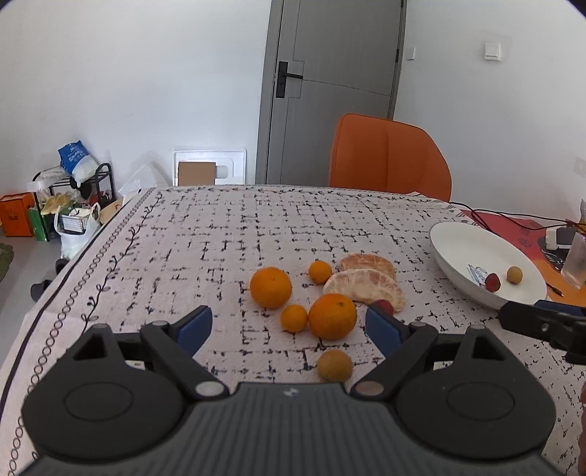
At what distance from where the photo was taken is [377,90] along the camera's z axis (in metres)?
1.52

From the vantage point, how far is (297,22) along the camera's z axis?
122.9 centimetres

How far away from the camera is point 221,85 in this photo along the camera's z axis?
138.7 centimetres

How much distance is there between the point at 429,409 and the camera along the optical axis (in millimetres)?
48

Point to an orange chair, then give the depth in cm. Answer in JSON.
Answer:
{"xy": [388, 157], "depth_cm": 83.3}

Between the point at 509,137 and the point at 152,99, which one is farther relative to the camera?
the point at 152,99

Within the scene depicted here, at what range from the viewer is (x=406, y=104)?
4.734ft

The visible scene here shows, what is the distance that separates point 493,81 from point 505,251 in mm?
953

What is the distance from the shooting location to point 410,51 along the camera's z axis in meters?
1.29

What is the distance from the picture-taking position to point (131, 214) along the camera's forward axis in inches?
14.92

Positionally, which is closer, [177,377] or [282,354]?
[177,377]

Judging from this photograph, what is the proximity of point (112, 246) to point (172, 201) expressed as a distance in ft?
0.50

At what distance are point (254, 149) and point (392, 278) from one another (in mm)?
1516

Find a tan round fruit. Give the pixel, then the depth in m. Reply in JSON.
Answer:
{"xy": [334, 365], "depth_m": 0.182}

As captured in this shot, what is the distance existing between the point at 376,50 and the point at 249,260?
1765mm

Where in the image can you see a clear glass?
[578,260]

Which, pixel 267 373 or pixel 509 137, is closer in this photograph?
pixel 267 373

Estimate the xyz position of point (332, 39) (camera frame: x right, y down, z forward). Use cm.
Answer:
(25.3, -125.5, 130.9)

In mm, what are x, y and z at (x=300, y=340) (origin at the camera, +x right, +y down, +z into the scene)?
(8, 82, 222)

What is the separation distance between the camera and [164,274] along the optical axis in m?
0.27
